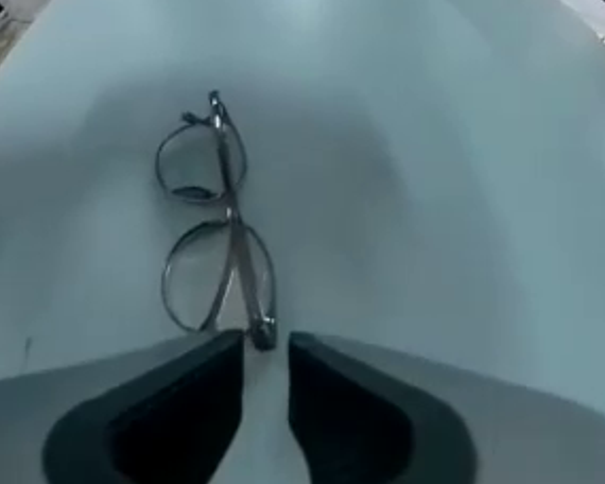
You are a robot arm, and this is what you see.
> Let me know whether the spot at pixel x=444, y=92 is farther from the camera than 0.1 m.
Yep
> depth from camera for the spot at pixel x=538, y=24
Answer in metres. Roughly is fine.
0.33 m
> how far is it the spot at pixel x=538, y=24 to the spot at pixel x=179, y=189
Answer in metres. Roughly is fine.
0.51 m
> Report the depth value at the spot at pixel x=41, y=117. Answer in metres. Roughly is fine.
0.19 m
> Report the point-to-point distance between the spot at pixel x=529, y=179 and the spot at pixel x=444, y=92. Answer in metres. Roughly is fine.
0.10 m
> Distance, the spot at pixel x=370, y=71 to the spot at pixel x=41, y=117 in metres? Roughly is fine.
0.27 m
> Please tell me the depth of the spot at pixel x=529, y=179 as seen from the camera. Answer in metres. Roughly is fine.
0.21 m
